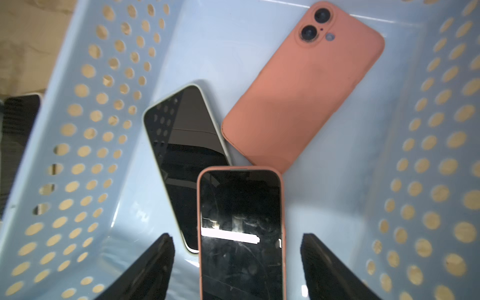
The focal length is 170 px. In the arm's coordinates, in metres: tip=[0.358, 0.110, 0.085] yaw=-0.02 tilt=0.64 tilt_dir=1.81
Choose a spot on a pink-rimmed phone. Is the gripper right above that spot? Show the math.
Pink-rimmed phone: pixel (240, 228)
Going straight down, the gripper lands at: (249, 221)
Error right in the picture ≈ -0.008 m
Error up in the picture ≈ -0.007 m
Picture right, in the arm's axes = (cos(yaw), sin(yaw)) = (cos(-0.02), sin(-0.02)) = (1.000, -0.020)
Picture up, in the arm's axes = (-sin(yaw), cos(yaw)) = (0.020, 1.000)
Move = error right * picture right + error up * picture up = -0.008 * (1.000, -0.020) + (-0.007) * (0.020, 1.000) = (-0.008, -0.007) m
New position = tip + move = (0.358, 0.110) + (-0.008, -0.007) = (0.350, 0.103) m
Length of the move = sqrt((-0.008)^2 + (-0.007)^2) = 0.011 m
Lined up (within 0.02 m)? 0.011 < 0.02, so yes
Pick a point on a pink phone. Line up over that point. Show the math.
Pink phone: pixel (301, 96)
Going straight down, the gripper lands at: (249, 221)
Error right in the picture ≈ 0.048 m
Error up in the picture ≈ 0.103 m
Picture right, in the arm's axes = (cos(yaw), sin(yaw)) = (cos(-0.02), sin(-0.02)) = (1.000, -0.020)
Picture up, in the arm's axes = (-sin(yaw), cos(yaw)) = (0.020, 1.000)
Move = error right * picture right + error up * picture up = 0.048 * (1.000, -0.020) + 0.103 * (0.020, 1.000) = (0.050, 0.102) m
New position = tip + move = (0.358, 0.110) + (0.050, 0.102) = (0.408, 0.212) m
Length of the move = sqrt(0.050^2 + 0.102^2) = 0.114 m
Lined up already (within 0.02 m)? 0.114 >= 0.02, so no
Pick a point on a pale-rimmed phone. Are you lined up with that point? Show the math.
Pale-rimmed phone: pixel (182, 150)
Going straight down, the gripper lands at: (249, 221)
Error right in the picture ≈ -0.069 m
Error up in the picture ≈ 0.059 m
Picture right, in the arm's axes = (cos(yaw), sin(yaw)) = (cos(-0.02), sin(-0.02)) = (1.000, -0.020)
Picture up, in the arm's axes = (-sin(yaw), cos(yaw)) = (0.020, 1.000)
Move = error right * picture right + error up * picture up = -0.069 * (1.000, -0.020) + 0.059 * (0.020, 1.000) = (-0.068, 0.060) m
New position = tip + move = (0.358, 0.110) + (-0.068, 0.060) = (0.290, 0.170) m
Length of the move = sqrt((-0.068)^2 + 0.060^2) = 0.091 m
Lined up (within 0.02 m)? 0.091 >= 0.02, so no
